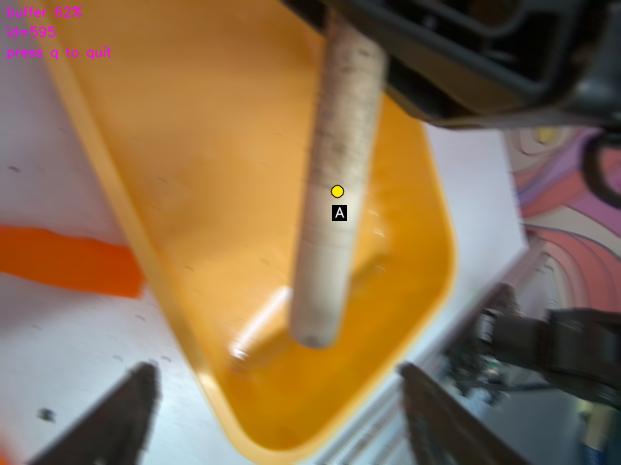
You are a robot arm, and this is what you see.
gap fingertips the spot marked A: 7 cm.
